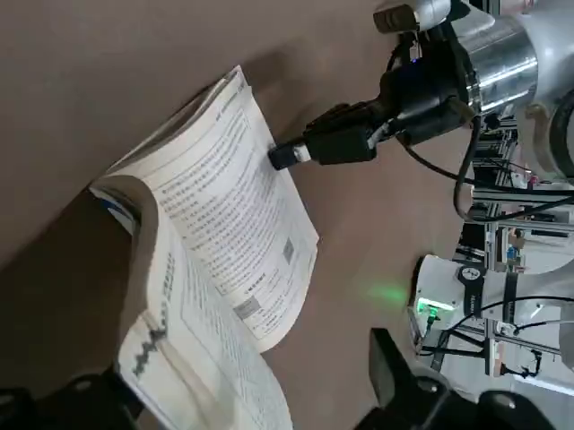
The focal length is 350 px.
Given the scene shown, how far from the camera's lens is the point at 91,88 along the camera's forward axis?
22.3 cm

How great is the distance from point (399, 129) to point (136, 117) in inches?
8.72

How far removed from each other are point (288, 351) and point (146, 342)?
34.3cm

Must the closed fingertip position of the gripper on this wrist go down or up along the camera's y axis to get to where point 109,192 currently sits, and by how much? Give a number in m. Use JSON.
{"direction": "up", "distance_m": 0.069}

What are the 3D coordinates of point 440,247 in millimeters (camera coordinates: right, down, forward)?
(455, 83, 1035)

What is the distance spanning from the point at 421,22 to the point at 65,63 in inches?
9.73

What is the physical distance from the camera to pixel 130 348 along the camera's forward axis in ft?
0.358

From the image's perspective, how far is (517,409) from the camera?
0.086 metres

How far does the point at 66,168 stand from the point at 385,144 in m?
0.522

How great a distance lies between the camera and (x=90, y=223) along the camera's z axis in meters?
0.229

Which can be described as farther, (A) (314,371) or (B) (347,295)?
(B) (347,295)

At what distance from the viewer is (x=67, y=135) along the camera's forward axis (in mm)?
214

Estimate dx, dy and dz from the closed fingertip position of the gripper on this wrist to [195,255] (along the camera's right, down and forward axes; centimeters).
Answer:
(-6.5, -2.2, 12.0)

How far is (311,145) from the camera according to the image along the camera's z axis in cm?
32.9

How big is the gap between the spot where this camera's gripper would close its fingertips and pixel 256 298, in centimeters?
17.6

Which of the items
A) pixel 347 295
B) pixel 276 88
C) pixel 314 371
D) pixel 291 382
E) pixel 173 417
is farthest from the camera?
pixel 347 295

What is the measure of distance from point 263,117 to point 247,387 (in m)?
0.255

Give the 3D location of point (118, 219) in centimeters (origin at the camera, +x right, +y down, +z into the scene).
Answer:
(-11.8, -0.1, 24.2)

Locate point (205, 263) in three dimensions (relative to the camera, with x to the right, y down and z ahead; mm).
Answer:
(-67, 36, 283)

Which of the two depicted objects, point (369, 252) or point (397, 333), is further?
point (397, 333)

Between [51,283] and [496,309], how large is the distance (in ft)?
2.658

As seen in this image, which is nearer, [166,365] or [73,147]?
[166,365]

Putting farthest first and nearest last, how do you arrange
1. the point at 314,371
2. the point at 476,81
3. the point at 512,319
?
the point at 512,319, the point at 314,371, the point at 476,81

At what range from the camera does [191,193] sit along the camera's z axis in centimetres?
25.9

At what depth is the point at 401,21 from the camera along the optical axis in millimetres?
289

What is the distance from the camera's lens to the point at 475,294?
0.767 meters

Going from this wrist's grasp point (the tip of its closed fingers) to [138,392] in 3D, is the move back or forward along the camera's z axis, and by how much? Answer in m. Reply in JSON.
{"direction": "back", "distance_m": 0.048}
